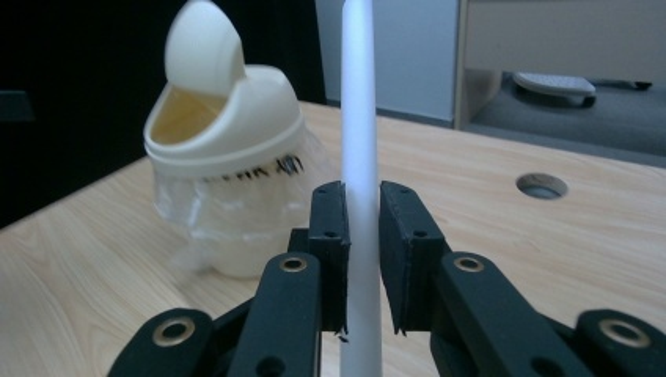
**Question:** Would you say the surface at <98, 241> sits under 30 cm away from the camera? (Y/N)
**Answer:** N.

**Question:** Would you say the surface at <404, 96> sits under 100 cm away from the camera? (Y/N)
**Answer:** N.

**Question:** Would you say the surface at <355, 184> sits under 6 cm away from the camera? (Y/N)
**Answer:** N.

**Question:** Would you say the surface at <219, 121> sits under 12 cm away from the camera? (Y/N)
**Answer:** N.

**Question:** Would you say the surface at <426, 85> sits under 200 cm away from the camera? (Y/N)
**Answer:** Y.

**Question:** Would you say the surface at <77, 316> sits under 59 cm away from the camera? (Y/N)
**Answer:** Y.

